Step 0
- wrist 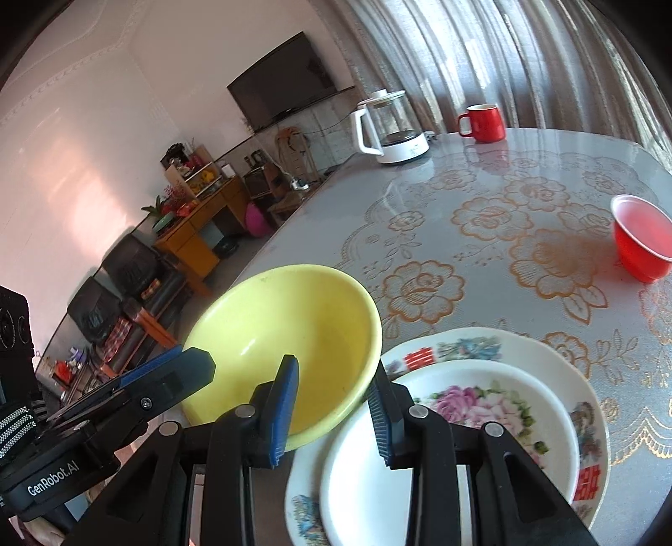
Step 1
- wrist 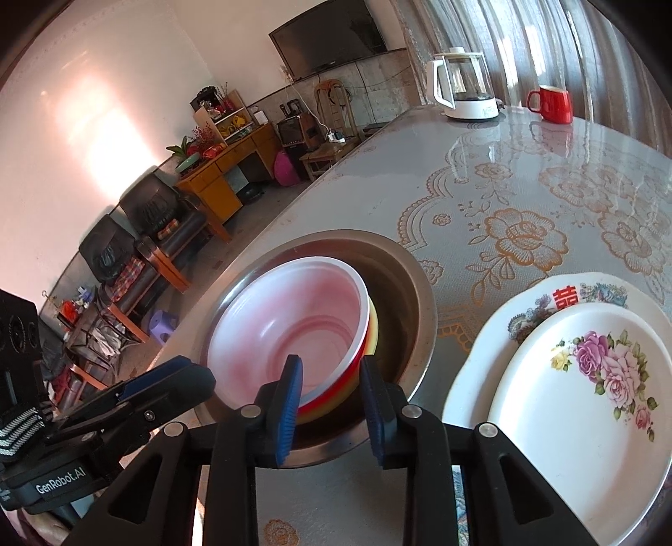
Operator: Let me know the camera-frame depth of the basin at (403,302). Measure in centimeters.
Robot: The depth is 15.0 centimetres.
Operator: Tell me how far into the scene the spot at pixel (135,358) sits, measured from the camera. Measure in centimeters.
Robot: About 180.5 centimetres.
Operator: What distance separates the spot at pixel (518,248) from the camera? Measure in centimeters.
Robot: Approximately 18.6 centimetres.
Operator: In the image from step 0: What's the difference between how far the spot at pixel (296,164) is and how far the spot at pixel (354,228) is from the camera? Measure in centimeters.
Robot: I'd say 172.5 centimetres.
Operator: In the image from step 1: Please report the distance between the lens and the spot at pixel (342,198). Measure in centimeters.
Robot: I'd say 35.2 centimetres.
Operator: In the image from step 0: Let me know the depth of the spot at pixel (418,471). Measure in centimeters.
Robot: Around 5.5 centimetres.
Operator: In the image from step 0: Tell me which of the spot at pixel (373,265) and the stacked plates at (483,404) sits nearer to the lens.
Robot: It's the stacked plates at (483,404).
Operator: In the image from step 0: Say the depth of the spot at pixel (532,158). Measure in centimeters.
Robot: It's 33.1 centimetres away.
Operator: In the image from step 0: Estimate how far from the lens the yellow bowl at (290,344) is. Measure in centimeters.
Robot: Estimated at 16.8 centimetres.
